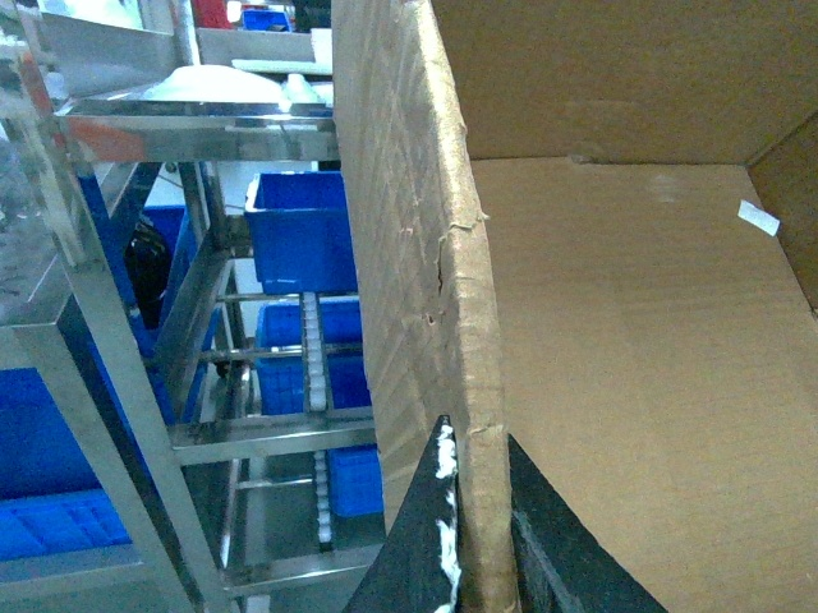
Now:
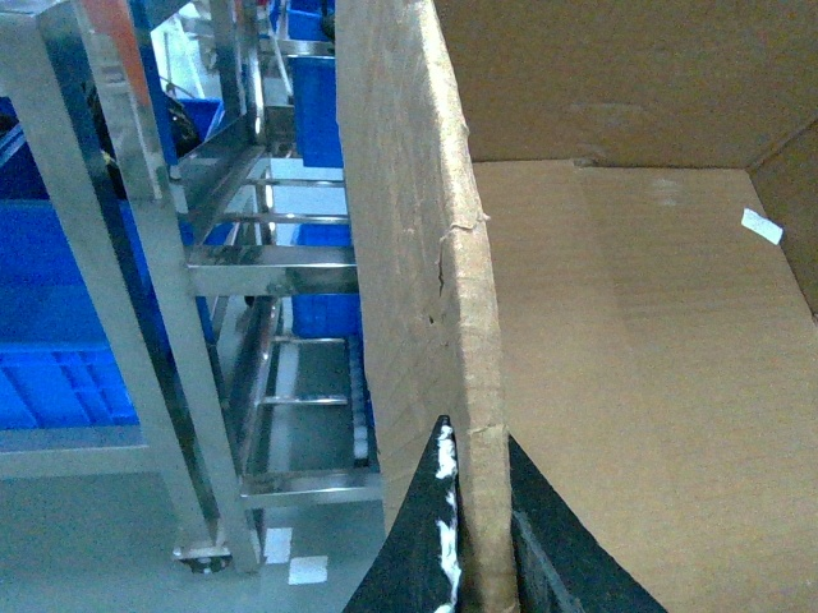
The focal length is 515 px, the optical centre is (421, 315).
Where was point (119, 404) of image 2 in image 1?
[116, 529]
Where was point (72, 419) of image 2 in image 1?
[75, 541]
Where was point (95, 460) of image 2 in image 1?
[98, 578]
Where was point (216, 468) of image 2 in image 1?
[202, 574]
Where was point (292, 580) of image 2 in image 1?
out of view
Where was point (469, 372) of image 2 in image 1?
moved
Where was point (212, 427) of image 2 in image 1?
[198, 548]
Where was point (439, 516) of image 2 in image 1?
on the gripper
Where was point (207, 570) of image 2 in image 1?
out of view
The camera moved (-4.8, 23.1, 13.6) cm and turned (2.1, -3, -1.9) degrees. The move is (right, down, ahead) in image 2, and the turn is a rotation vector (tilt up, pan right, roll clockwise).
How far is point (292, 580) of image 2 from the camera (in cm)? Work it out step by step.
Same point in image 1: out of view, so can't triangulate
Depth by eye ≈ 87.5 cm
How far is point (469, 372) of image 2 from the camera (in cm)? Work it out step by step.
Same point in image 1: it moved, so can't triangulate
Depth by eye ≈ 7.7 cm
